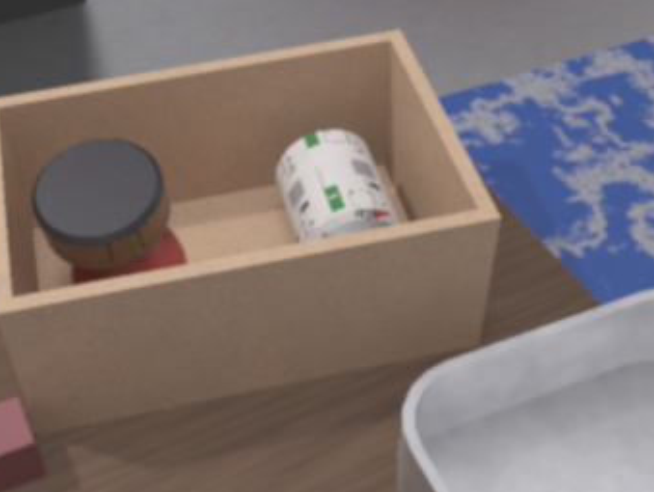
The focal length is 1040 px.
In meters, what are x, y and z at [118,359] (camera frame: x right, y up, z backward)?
(-0.128, -0.070, -0.630)

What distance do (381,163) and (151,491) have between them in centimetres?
33.4

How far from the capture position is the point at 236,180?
80.9 cm

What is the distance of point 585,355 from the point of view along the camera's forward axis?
26.38 inches

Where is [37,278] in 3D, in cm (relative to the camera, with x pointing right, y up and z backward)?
(-21.2, -2.4, -75.0)

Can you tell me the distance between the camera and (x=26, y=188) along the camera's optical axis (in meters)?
0.760

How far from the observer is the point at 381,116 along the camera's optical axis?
80.3 centimetres

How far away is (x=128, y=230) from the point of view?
63.4 centimetres

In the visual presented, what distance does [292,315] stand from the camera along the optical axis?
643 mm

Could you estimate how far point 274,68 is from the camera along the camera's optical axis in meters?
0.745

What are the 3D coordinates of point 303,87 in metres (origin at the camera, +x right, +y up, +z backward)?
(-0.018, 0.114, -0.764)

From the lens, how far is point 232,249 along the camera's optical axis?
774mm

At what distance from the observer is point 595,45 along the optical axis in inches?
80.77
